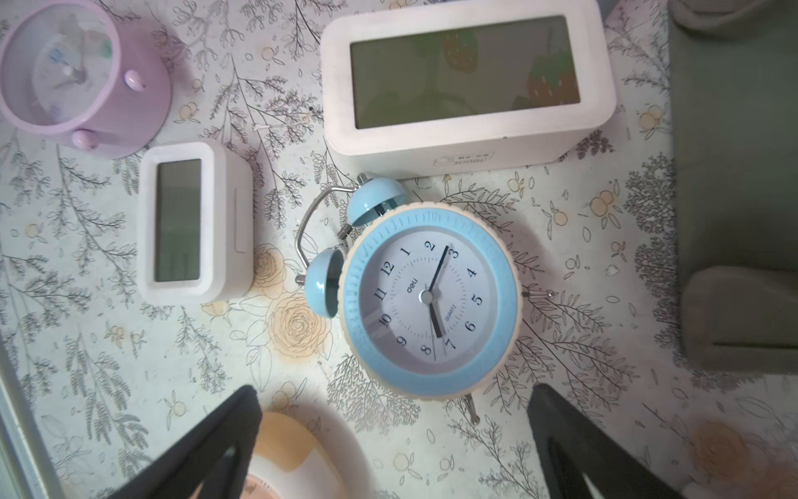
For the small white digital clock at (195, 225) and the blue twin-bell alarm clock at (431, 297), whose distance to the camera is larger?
small white digital clock
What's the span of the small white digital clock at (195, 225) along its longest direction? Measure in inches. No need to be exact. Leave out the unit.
3
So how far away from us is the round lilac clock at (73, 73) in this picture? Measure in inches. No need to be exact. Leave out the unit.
7
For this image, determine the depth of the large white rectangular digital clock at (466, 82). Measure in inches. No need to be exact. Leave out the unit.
5
